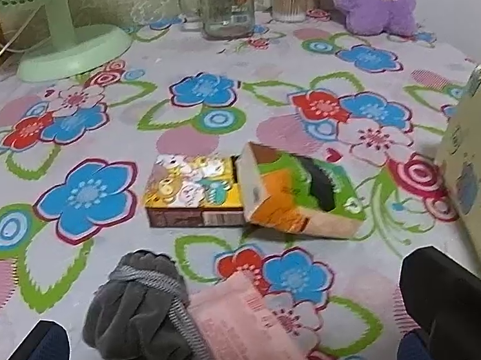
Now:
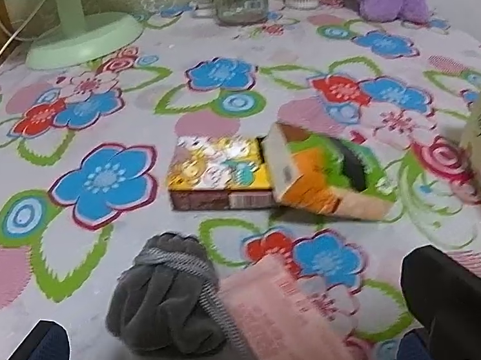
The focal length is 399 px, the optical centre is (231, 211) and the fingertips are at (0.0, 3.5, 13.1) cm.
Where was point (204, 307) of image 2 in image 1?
[173, 322]
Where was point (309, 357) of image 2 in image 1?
out of view
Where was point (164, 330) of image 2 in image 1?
[135, 342]
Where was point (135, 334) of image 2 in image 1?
[107, 346]
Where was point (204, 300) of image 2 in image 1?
[173, 315]
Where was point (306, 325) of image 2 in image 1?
[270, 340]
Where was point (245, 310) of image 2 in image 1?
[213, 324]
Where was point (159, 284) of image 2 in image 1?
[130, 299]
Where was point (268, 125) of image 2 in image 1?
[243, 144]
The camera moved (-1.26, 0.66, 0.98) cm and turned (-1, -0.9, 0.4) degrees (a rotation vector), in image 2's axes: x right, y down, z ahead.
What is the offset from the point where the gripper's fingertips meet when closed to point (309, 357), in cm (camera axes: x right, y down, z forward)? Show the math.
Same point in image 1: out of view, so can't triangulate
Depth by eye: about 16.5 cm
Right of the camera: about 3.5 cm
Down from the camera: about 6.4 cm
Offset = (right, down, depth) - fingertips = (3.5, 6.4, 16.5) - (0.0, 3.5, 13.1) = (3.5, 2.9, 3.4) cm
Between the fingers? no
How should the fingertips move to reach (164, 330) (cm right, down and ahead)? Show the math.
Same point in image 1: (135, 342)
Lens distortion: too large to triangulate
Depth by eye: about 16.1 cm
Right of the camera: about -2.8 cm
Down from the camera: about 5.0 cm
Offset = (right, down, depth) - fingertips = (-2.8, 5.0, 16.1) - (0.0, 3.5, 13.1) = (-2.8, 1.5, 3.0) cm
Between the fingers? no
